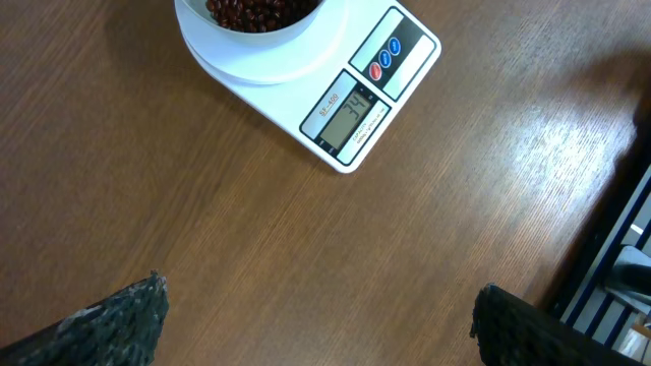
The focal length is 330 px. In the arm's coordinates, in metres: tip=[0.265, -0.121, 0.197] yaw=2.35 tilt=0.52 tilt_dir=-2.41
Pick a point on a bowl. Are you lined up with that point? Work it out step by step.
Bowl: pixel (270, 39)
Spot straight below the gripper: (319, 234)
Gap right in the image ~ -0.037 m
Gap up in the image ~ 0.148 m
Image right, in the arm's axes = (cos(yaw), sin(yaw)) = (cos(2.35), sin(2.35)) = (-0.703, 0.711)
Image up, in the arm's axes = (-sin(yaw), cos(yaw)) = (-0.711, -0.703)
Move = gap right * image right + gap up * image up = -0.037 * (-0.703, 0.711) + 0.148 * (-0.711, -0.703) = (-0.079, -0.130) m
Target = tip + move = (0.265, -0.121) + (-0.079, -0.130) = (0.186, -0.251) m
Length of the move = sqrt((-0.079)**2 + (-0.130)**2) = 0.152 m
Lined up (within 0.02 m)? 0.152 >= 0.02, so no
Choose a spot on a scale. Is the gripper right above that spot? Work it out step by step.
Scale: pixel (331, 81)
Spot straight below the gripper: (319, 234)
Gap right in the image ~ 0.009 m
Gap up in the image ~ 0.134 m
Image right, in the arm's axes = (cos(yaw), sin(yaw)) = (cos(2.35), sin(2.35)) = (-0.703, 0.711)
Image up, in the arm's axes = (-sin(yaw), cos(yaw)) = (-0.711, -0.703)
Move = gap right * image right + gap up * image up = 0.009 * (-0.703, 0.711) + 0.134 * (-0.711, -0.703) = (-0.102, -0.088) m
Target = tip + move = (0.265, -0.121) + (-0.102, -0.088) = (0.163, -0.209) m
Length of the move = sqrt((-0.102)**2 + (-0.088)**2) = 0.135 m
Lined up (within 0.02 m)? 0.135 >= 0.02, so no
